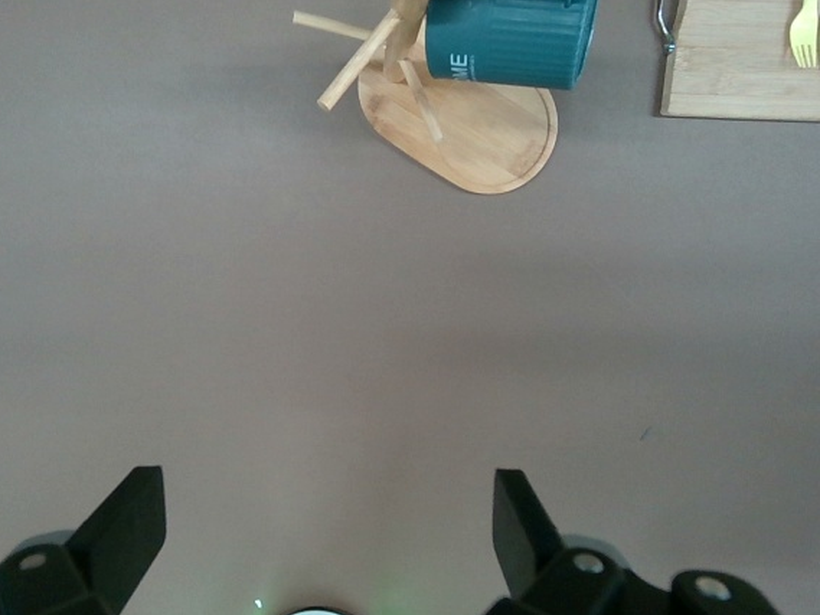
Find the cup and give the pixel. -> (x=510, y=19)
